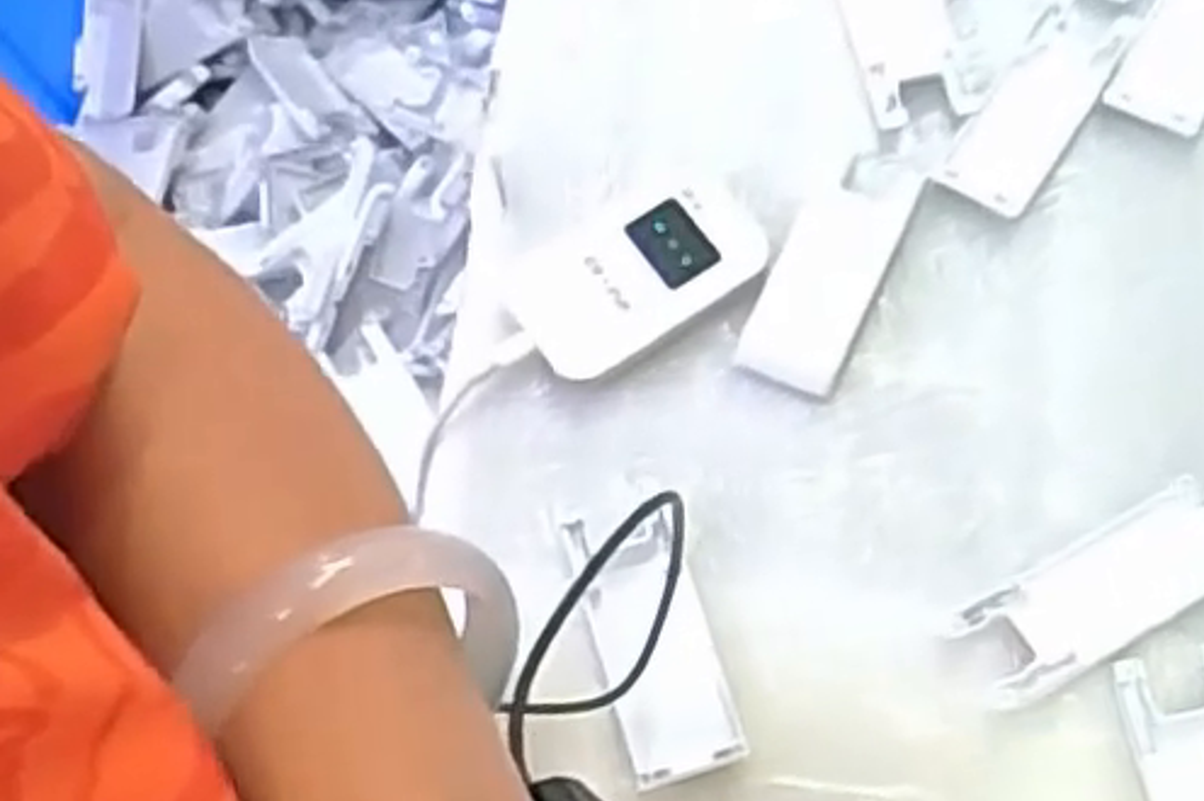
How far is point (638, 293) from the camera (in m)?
0.56
